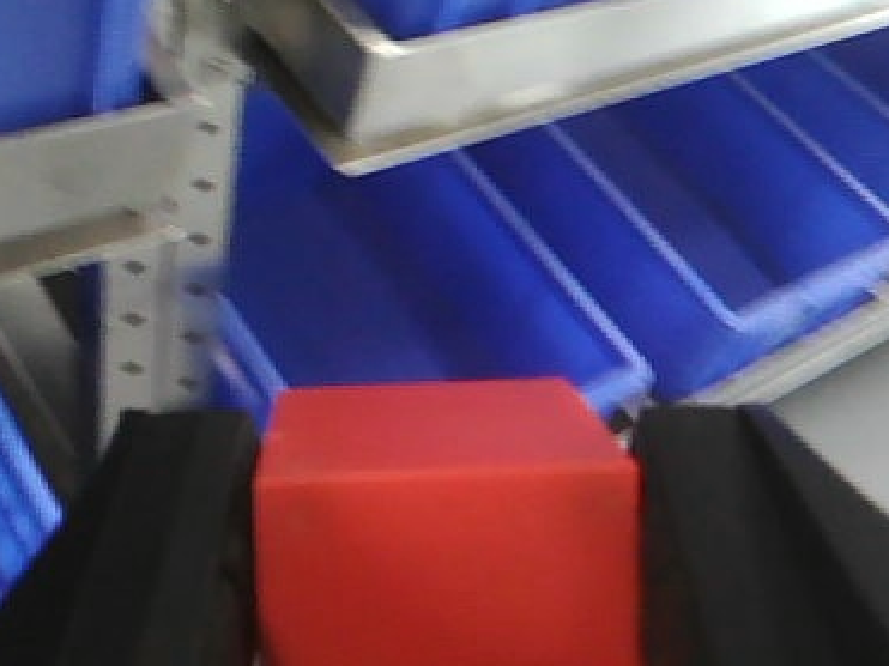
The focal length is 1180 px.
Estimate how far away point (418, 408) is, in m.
0.12
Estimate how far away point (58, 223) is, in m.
0.66
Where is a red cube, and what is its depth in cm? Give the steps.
Position in the image: (446, 523)
Edges: (260, 583), (637, 579)
Span in the image = √((637 - 260)² + (583 - 579)²) = 377 px
Actual span ≈ 3.3 cm
Depth = focal length · actual span / span in the image = 1180 · 3.3 / 377 = 10.3 cm
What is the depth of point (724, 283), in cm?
144.3
